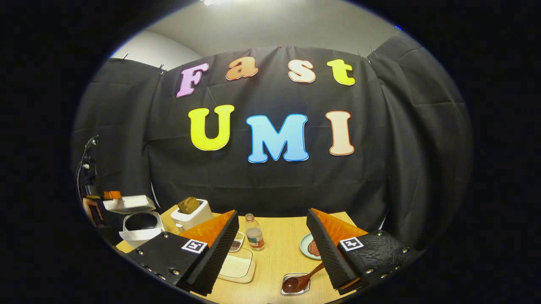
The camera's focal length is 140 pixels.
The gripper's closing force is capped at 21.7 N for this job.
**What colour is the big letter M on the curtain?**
The letter M is light blue.

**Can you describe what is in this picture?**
A fisheye view shows two black and orange gripper fingers over a wooden table with a bottle, dishes and a white appliance, in front of a dark curtain with colourful letters spelling "Fast UMI".

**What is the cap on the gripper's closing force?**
The closing force is capped at 21.7 N.

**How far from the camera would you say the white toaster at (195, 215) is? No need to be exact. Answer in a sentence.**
The white toaster at (195, 215) appears at a camera distance of 46 centimeters.

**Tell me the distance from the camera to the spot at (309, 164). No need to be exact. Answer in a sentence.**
Along the camera's viewing axis, the spot at (309, 164) is 78 centimeters out.

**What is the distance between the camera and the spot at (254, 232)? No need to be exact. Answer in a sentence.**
The z-distance from the camera to the spot at (254, 232) is 41 centimeters.

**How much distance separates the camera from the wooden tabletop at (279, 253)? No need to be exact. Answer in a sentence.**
The wooden tabletop at (279, 253) is at a depth of 41 centimeters.

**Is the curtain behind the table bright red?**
No, the curtain behind the table is black.

